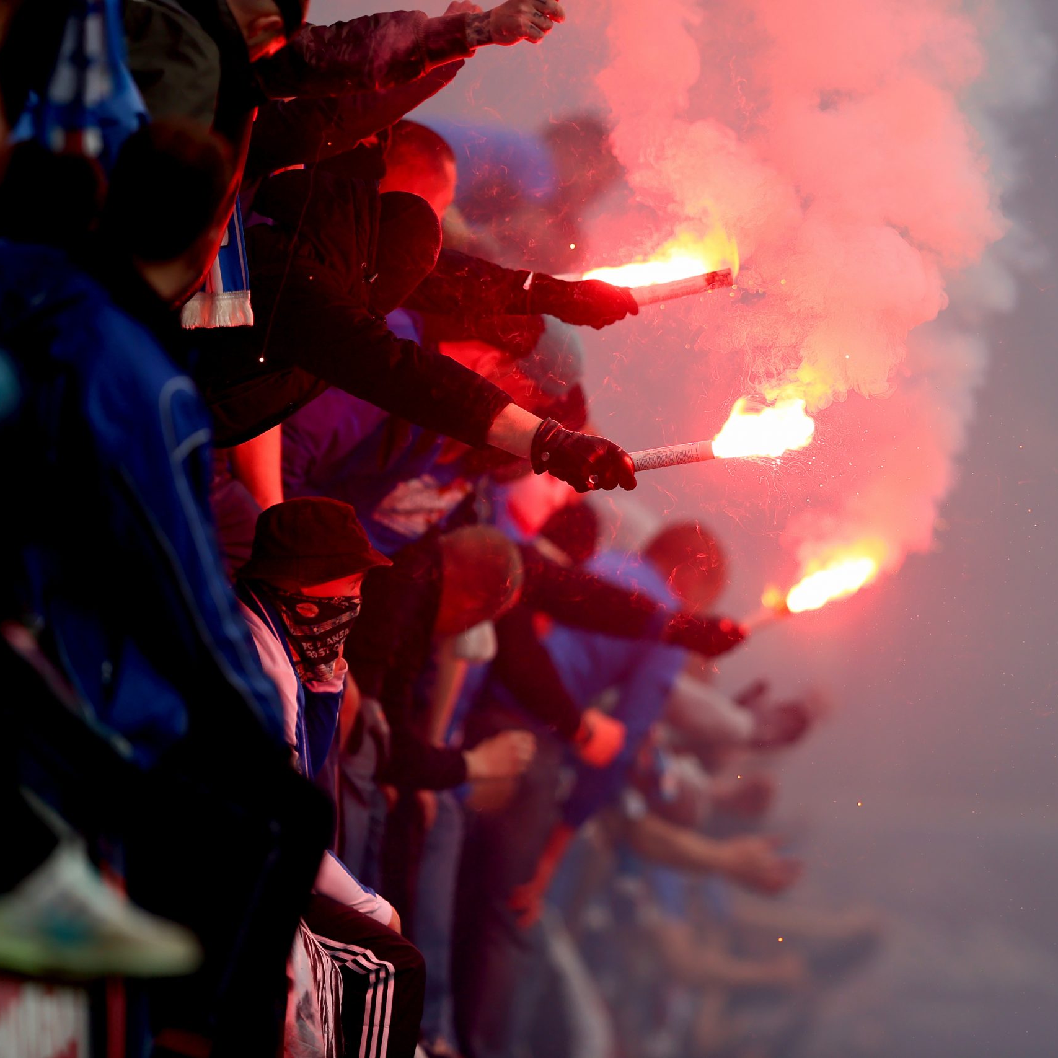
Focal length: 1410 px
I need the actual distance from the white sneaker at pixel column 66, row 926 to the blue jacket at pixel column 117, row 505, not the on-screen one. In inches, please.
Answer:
About 18.9 inches.
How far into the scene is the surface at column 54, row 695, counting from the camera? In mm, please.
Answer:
Looks like 1646 millimetres.
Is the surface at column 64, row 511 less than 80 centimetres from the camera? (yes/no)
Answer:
no
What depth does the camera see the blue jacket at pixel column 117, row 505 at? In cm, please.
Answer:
It's 164.5 centimetres away.
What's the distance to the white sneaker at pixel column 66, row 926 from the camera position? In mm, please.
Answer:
About 1582 millimetres.
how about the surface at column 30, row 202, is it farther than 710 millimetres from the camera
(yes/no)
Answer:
yes
